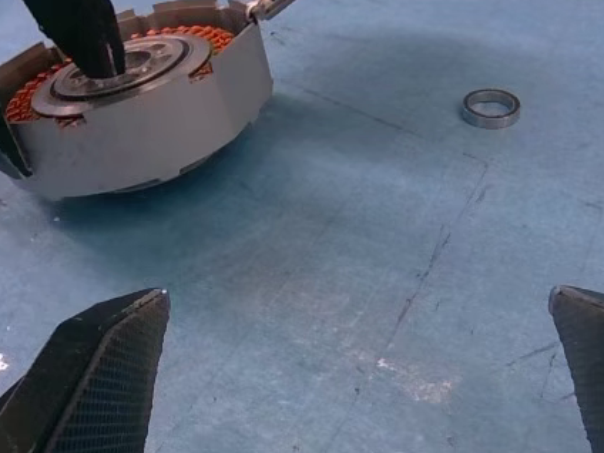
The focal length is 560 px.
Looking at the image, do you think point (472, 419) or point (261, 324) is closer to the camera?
point (472, 419)

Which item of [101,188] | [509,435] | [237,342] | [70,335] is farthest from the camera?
[101,188]

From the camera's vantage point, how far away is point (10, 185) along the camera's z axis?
0.211 metres

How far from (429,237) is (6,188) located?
0.157 m

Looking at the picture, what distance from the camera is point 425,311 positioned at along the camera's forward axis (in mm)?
155

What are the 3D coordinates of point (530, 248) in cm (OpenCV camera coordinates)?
(6.9, 0.7, 16.7)

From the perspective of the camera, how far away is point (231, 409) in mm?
140

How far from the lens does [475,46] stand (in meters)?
0.253

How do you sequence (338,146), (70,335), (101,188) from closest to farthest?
(70,335) → (101,188) → (338,146)

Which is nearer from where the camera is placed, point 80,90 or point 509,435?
point 509,435

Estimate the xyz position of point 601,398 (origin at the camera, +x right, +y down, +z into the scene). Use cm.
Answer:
(4.7, 2.7, 8.5)

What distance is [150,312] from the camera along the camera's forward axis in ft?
0.304

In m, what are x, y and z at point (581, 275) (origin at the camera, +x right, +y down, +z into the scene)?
(0.080, 0.014, 0.158)

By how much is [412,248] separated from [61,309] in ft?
0.354

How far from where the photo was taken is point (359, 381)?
0.142 m

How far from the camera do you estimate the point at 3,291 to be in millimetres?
174

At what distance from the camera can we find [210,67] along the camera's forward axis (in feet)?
0.581

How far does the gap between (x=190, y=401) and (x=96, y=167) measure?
7.8cm

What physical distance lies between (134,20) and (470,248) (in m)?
0.153

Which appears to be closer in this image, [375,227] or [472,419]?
[472,419]

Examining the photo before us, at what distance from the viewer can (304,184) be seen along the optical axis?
0.197 metres

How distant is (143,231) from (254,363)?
2.62 inches

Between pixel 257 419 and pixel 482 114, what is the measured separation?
139 mm
